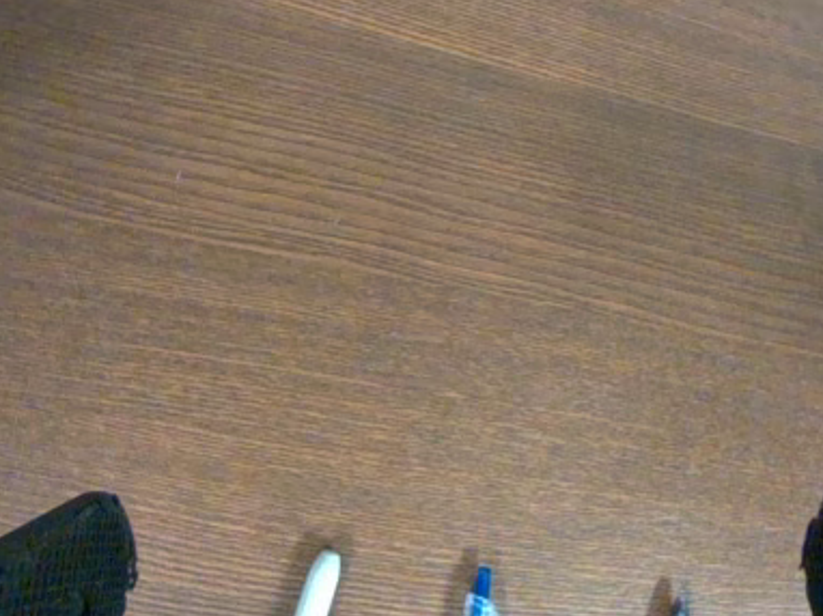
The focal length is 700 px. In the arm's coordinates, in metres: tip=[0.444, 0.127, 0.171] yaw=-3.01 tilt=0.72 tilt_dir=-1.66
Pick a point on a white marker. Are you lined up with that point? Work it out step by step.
White marker: pixel (322, 580)
Going straight down, the gripper lands at: (384, 480)
Error right in the picture: about -0.022 m
Error up in the picture: about -0.034 m
Picture right, in the arm's axes = (cos(yaw), sin(yaw)) = (cos(-3.01), sin(-3.01)) = (-0.991, -0.131)
Picture up, in the arm's axes = (-sin(yaw), cos(yaw)) = (0.131, -0.991)
Move = error right * picture right + error up * picture up = -0.022 * (-0.991, -0.131) + (-0.034) * (0.131, -0.991) = (0.017, 0.037) m
Goal = tip + move = (0.444, 0.127) + (0.017, 0.037) = (0.461, 0.164) m
Distance to move = sqrt(0.017^2 + 0.037^2) = 0.041 m
Lined up (within 0.02 m)? 0.041 >= 0.02, so no
